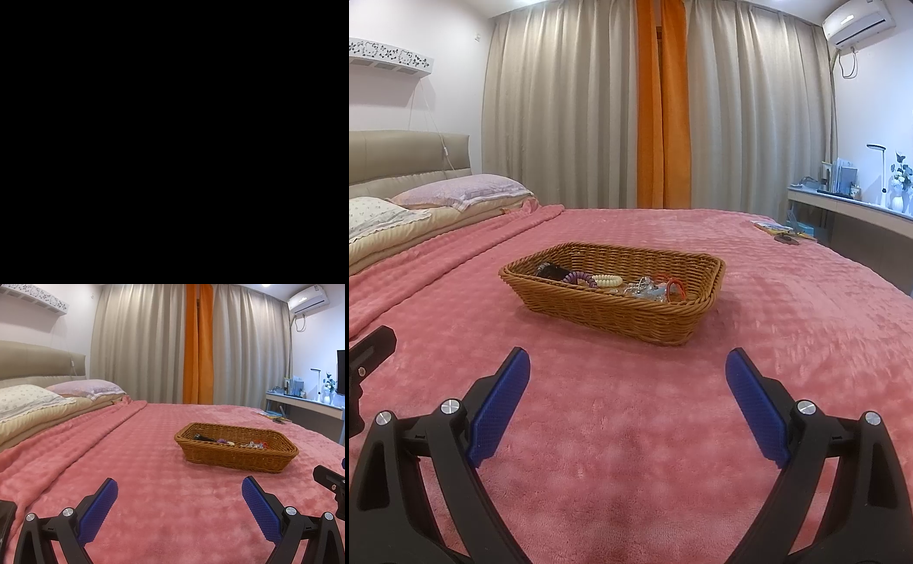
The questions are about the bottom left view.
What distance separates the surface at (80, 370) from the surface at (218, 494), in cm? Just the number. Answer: 180
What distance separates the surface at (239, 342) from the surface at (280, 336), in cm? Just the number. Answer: 88
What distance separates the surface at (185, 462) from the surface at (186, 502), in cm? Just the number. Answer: 14
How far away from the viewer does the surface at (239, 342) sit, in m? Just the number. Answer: 1.89
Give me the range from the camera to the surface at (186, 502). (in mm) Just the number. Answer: 219
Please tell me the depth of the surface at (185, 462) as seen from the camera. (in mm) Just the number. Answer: 353
